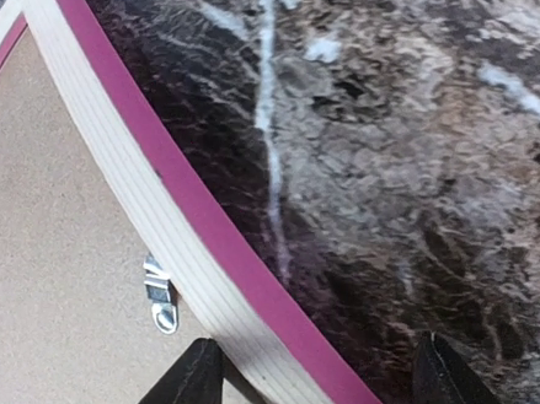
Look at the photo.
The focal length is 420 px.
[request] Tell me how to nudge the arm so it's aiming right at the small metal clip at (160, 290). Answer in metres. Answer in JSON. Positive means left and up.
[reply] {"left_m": 0.044, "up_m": 0.005}
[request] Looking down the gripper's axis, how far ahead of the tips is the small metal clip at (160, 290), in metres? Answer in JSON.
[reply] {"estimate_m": 0.016}
